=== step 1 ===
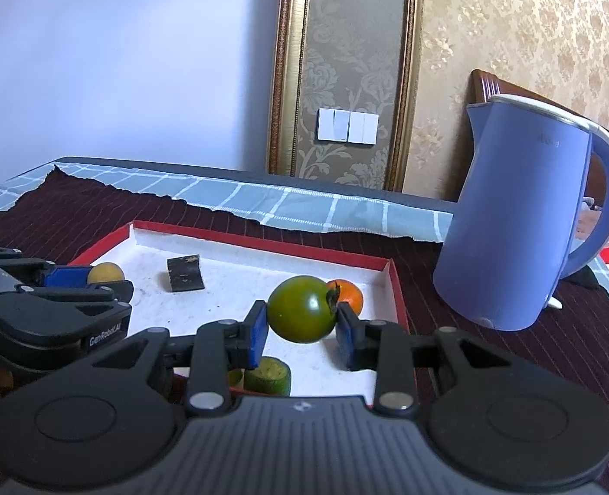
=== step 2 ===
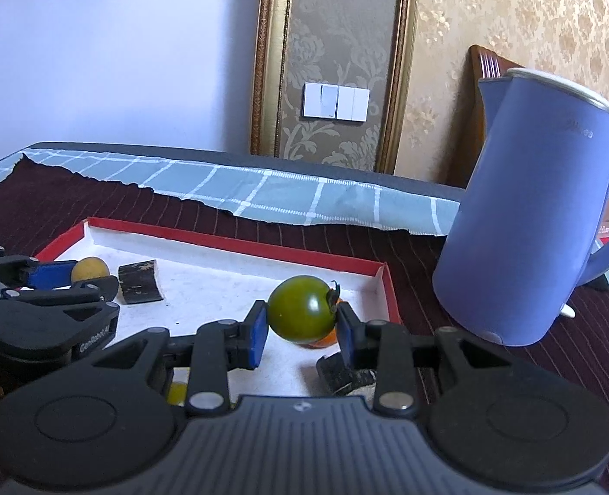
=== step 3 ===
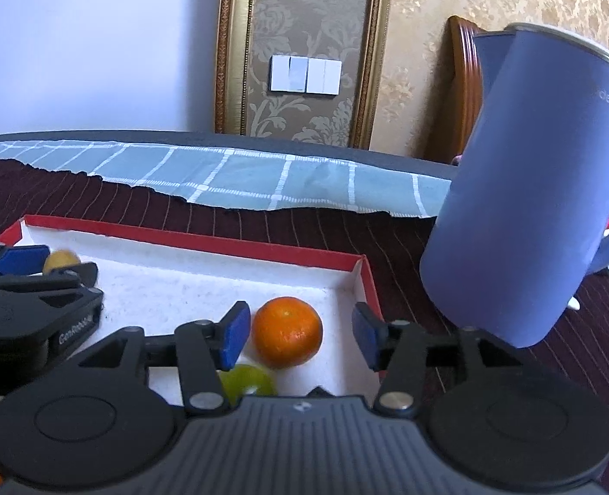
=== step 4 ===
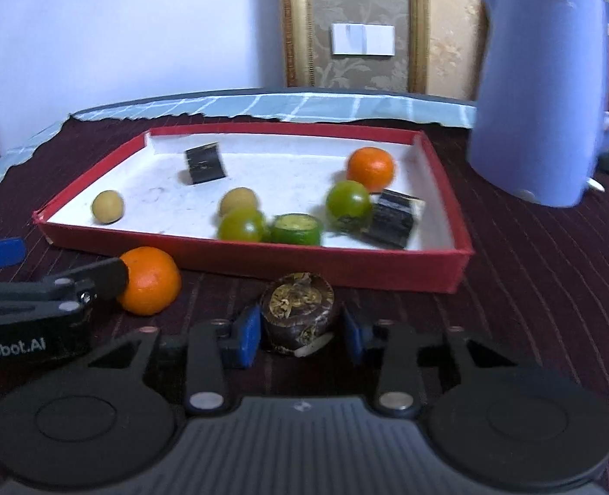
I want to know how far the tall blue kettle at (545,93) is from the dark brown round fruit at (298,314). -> 0.276 metres
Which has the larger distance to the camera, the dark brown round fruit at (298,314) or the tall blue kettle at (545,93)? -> the tall blue kettle
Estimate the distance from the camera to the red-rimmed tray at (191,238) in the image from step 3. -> 0.232 metres
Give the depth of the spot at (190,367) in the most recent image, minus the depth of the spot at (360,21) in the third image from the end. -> -0.599 metres
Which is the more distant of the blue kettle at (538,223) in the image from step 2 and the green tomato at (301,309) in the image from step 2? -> the blue kettle
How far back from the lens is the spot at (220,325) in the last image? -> 0.100 metres
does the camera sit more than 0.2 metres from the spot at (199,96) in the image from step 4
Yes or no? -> yes
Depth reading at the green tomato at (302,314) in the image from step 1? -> 0.128 metres
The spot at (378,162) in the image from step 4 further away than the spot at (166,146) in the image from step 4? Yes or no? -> no
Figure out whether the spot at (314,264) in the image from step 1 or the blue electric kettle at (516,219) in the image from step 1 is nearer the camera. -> the blue electric kettle at (516,219) in the image from step 1
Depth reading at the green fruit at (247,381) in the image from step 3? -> 0.132 metres
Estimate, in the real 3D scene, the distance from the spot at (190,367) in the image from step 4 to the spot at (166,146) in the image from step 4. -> 0.339 metres
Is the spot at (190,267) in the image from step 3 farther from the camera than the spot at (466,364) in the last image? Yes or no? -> yes
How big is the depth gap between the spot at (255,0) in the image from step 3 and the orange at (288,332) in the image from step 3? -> 0.396 metres
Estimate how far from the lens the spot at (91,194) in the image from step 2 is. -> 0.409 metres
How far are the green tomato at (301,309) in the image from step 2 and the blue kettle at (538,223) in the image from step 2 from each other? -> 0.200 metres
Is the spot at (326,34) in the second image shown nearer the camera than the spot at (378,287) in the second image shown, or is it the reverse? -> the spot at (378,287) in the second image shown
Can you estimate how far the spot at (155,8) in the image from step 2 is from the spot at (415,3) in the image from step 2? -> 0.710 metres
